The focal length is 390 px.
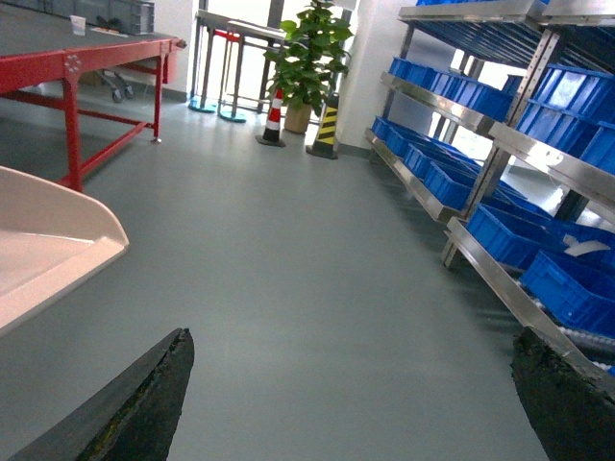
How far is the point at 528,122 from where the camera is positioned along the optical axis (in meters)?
1.807

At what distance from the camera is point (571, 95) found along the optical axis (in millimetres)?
1598

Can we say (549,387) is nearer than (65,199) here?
Yes

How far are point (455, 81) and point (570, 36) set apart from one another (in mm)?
742

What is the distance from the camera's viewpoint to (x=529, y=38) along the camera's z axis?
225.5cm

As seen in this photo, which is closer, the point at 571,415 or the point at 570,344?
the point at 571,415

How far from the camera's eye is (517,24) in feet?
6.795

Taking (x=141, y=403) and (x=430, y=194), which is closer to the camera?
(x=141, y=403)

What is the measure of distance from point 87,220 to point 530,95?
87.03 inches

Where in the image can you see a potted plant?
[307, 58]

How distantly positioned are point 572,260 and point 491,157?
678 millimetres

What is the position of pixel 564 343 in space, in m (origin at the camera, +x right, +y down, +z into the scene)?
(0.922, 0.387, 1.409)

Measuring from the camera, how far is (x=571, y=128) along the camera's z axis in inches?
61.89

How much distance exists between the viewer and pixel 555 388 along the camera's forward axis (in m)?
0.081

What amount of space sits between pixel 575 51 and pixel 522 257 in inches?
44.04

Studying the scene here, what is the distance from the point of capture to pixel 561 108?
162.2 centimetres

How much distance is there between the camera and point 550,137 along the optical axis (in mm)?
1670

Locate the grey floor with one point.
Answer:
(289, 270)

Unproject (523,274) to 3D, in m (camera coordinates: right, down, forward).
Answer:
(1.028, 0.176, 1.888)
